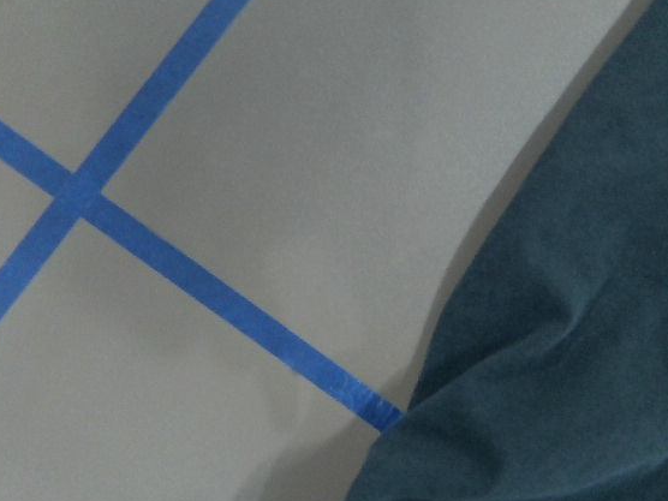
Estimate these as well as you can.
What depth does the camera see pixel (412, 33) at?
Maybe 0.193 m.

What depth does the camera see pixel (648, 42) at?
Maybe 0.198 m.

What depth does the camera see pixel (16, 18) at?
Maybe 0.180 m.

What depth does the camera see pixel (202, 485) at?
Maybe 0.186 m.

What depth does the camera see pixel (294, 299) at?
Maybe 0.189 m.

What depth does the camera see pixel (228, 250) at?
Maybe 0.187 m.

